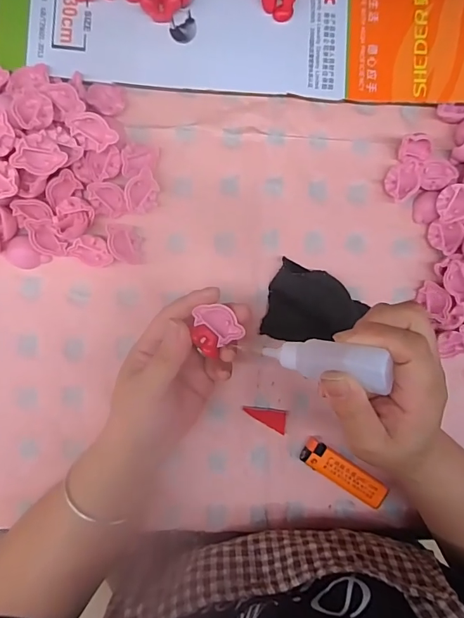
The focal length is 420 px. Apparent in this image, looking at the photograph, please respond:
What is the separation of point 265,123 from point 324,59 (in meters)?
0.070

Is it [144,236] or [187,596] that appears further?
[144,236]

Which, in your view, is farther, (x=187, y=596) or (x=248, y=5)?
(x=248, y=5)

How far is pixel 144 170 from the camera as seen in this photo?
0.340 meters

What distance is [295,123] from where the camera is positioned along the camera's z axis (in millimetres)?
366

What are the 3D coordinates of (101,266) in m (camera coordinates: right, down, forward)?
(-0.109, -0.035, 0.351)

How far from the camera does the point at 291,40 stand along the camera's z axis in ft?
1.157

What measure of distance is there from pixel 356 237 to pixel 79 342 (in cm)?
25.8

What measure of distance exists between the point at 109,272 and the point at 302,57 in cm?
24.4

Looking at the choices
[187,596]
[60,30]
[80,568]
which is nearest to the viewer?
[187,596]

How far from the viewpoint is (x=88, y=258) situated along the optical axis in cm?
35.0

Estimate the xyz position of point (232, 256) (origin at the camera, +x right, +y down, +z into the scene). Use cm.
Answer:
(0.1, -4.6, 36.1)

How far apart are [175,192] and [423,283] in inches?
9.10

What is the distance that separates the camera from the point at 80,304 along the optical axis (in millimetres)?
353

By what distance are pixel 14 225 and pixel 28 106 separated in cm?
9.0

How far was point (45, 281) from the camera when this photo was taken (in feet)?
1.148

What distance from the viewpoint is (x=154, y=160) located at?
0.351m

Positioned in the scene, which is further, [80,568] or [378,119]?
[378,119]

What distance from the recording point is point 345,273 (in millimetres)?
370

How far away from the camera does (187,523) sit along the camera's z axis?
0.346 metres

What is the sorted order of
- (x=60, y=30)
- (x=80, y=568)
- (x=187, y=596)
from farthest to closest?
(x=60, y=30)
(x=80, y=568)
(x=187, y=596)

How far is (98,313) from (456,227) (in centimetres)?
31.5

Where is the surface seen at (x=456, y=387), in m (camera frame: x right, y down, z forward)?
(0.202, 0.070, 0.375)
